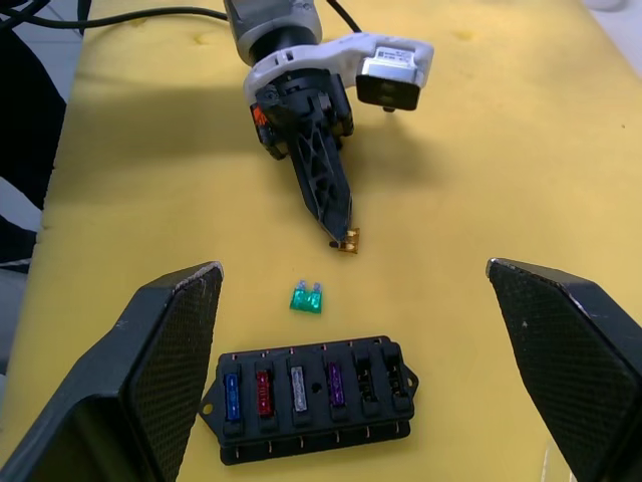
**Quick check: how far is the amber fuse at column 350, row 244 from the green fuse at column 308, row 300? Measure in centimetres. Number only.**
4.7

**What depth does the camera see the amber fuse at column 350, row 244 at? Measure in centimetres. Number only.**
25.0

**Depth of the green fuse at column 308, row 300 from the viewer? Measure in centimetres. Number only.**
22.8

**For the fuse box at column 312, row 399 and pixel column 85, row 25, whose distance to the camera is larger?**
pixel column 85, row 25

